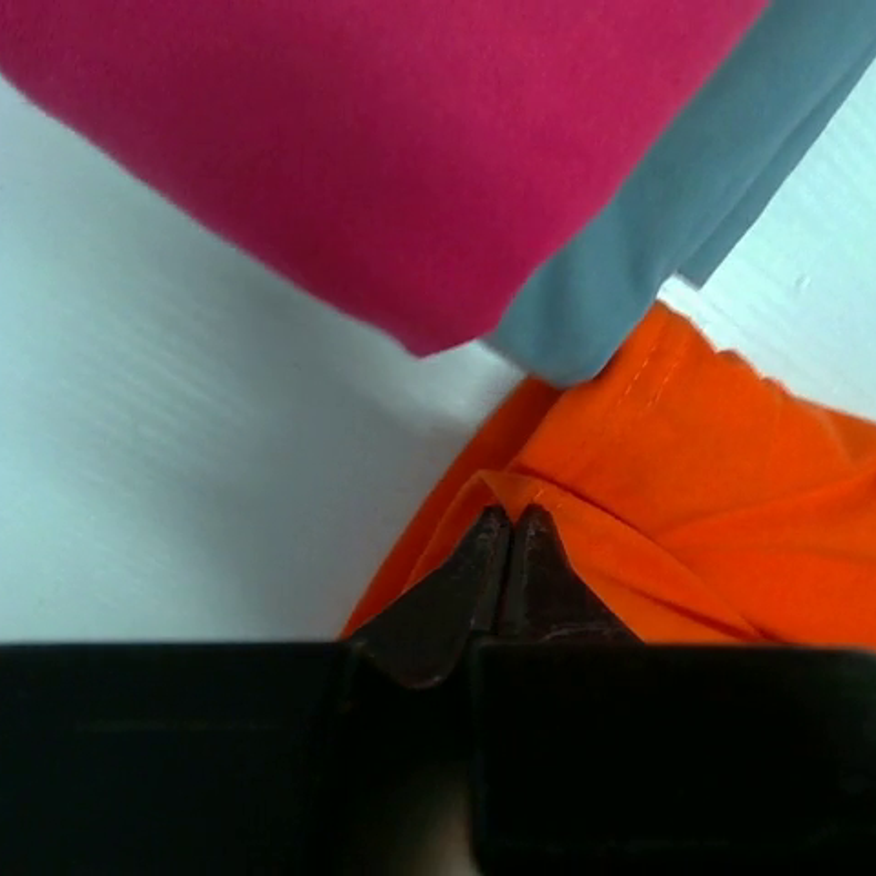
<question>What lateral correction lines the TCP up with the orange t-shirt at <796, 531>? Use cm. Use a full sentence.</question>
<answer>I need to move sideways to line up with the orange t-shirt at <796, 531>, and the move is 8 cm right.</answer>
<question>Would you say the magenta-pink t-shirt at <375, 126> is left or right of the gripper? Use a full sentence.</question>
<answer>From the hand's current position, the magenta-pink t-shirt at <375, 126> is to the left.</answer>
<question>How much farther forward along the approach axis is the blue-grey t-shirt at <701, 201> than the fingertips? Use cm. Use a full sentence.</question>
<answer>In the pointing direction, the distance still to close between the jaws and the blue-grey t-shirt at <701, 201> is 4 cm.</answer>
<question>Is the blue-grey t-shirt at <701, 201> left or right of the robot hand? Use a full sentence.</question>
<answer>To line up with the blue-grey t-shirt at <701, 201>, the gripper must shift right.</answer>
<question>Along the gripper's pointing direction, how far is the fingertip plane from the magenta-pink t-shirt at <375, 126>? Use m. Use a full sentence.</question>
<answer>In the gripper's forward direction, the gap from the tips to the magenta-pink t-shirt at <375, 126> measures 0.02 m.</answer>
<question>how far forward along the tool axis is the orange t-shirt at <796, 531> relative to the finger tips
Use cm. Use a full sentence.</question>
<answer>The fingertips would come level with the orange t-shirt at <796, 531> after a forward move of 3 cm.</answer>
